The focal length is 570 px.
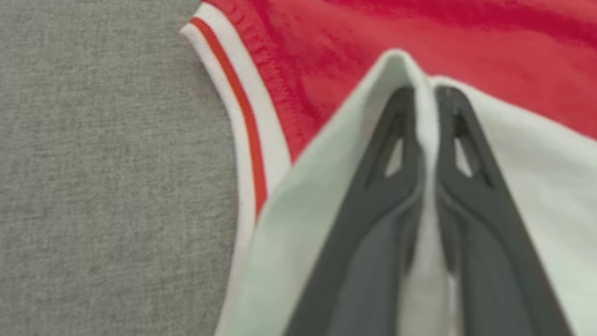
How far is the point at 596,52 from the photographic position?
0.197 m

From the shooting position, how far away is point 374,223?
76mm

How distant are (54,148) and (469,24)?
5.77 inches

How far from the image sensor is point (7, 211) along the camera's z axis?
6.73 inches

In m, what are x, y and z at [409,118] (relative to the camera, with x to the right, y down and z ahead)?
(0.019, -0.008, 0.093)

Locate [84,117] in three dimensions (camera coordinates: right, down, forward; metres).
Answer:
(-0.065, -0.017, 0.191)

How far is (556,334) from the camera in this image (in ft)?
0.201

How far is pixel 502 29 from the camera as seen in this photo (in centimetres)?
20.4

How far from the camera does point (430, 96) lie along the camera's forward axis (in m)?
0.095

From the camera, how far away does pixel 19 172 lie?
0.178m

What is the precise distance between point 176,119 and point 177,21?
0.164 ft

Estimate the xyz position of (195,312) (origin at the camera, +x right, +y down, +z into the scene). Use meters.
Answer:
(-0.024, 0.035, 0.155)

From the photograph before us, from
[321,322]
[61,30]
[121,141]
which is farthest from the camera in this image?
[61,30]

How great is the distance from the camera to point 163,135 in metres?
0.187

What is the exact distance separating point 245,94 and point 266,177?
0.032 meters

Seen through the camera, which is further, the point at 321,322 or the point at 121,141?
the point at 121,141

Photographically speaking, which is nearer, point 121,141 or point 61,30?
point 121,141

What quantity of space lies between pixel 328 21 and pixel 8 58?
0.108 metres

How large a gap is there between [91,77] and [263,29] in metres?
0.059

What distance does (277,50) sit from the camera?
7.63 inches

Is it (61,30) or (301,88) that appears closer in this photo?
(301,88)

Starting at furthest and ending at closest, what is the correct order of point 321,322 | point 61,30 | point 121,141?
point 61,30, point 121,141, point 321,322

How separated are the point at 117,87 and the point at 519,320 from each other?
6.51 inches
